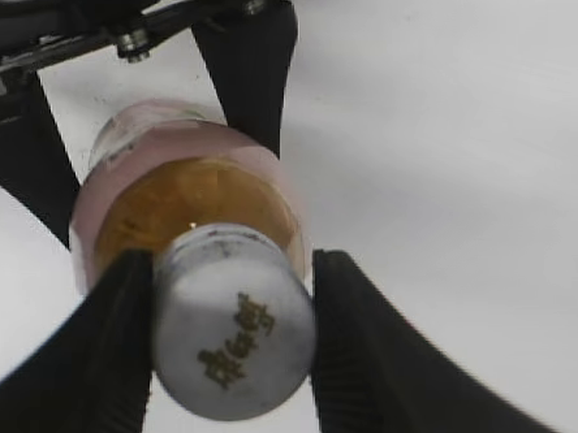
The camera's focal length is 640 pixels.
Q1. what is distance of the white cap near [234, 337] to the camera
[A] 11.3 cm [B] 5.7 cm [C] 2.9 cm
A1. A

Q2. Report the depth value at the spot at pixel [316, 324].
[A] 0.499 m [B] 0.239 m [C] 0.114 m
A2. C

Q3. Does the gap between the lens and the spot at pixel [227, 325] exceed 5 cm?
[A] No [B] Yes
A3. B

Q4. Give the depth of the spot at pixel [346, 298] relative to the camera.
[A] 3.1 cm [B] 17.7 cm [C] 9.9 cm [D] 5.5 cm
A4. C

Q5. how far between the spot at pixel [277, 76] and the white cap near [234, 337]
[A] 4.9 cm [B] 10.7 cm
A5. B

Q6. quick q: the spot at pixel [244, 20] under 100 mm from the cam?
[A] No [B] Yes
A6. A

